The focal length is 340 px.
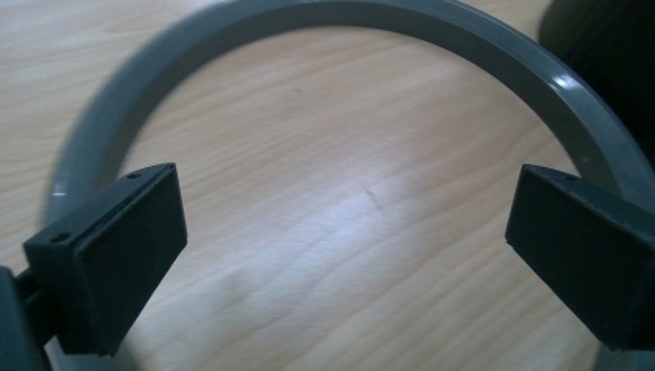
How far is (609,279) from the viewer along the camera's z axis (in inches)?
2.58

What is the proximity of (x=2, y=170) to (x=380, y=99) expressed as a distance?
0.184 meters

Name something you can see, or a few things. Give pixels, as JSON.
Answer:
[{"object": "ring", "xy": [325, 17]}]

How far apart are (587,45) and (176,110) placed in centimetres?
21.7

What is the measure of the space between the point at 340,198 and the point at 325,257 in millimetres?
29

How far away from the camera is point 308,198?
155 mm

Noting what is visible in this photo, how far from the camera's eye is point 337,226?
150 millimetres

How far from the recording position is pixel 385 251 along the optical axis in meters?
0.147

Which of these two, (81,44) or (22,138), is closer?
(22,138)

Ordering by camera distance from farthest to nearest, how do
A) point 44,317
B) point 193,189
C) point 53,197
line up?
point 193,189 → point 53,197 → point 44,317

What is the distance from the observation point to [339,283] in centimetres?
13.9

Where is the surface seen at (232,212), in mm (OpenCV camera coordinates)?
(-42, 12, 150)

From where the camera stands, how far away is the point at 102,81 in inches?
6.95

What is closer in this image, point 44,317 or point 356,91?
point 44,317

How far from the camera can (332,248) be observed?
0.478 ft

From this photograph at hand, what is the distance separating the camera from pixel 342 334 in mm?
131

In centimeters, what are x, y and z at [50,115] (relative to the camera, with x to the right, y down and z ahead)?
(-13.8, -3.5, 16.5)
